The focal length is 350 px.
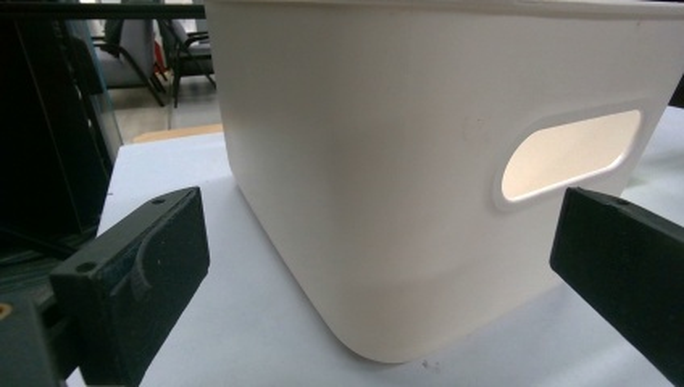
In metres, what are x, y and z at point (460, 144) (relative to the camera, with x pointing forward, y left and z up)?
(0.116, -0.040, 0.016)

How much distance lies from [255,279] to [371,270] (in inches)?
4.54

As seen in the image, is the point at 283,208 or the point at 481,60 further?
the point at 283,208

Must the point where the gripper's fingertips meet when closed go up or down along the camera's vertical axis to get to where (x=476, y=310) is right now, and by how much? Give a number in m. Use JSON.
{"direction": "down", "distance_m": 0.054}

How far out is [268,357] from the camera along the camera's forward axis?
17.8cm

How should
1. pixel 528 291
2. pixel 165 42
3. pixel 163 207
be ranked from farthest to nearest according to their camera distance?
pixel 165 42
pixel 528 291
pixel 163 207

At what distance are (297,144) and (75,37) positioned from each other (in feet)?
4.521

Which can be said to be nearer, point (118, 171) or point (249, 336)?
point (249, 336)

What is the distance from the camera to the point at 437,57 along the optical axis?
0.097m

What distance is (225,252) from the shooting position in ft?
0.826

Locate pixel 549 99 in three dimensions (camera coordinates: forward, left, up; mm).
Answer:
(129, -78, 35)

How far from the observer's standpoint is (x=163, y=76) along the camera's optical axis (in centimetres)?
288.2

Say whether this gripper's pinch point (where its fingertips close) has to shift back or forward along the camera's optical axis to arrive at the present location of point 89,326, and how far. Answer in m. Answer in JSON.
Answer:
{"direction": "back", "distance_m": 0.057}

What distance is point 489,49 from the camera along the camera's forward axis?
0.103 metres

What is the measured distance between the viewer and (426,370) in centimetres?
17.3

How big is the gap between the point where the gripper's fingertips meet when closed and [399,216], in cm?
1.5

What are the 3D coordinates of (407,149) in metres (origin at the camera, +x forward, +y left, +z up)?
(0.110, -0.021, 0.014)

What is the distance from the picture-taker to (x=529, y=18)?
106 millimetres

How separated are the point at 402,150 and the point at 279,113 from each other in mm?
71

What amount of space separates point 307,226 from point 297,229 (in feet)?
0.058

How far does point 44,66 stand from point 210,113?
1393mm

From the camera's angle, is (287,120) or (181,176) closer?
(287,120)

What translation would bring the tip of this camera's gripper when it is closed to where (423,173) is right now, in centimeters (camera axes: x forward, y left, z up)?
(0.3, -1.7, 1.3)

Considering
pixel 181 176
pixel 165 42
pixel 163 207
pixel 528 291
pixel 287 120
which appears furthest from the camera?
pixel 165 42

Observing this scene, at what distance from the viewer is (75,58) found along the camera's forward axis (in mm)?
1114

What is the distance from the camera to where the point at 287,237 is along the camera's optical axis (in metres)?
0.204

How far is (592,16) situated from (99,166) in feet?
4.800
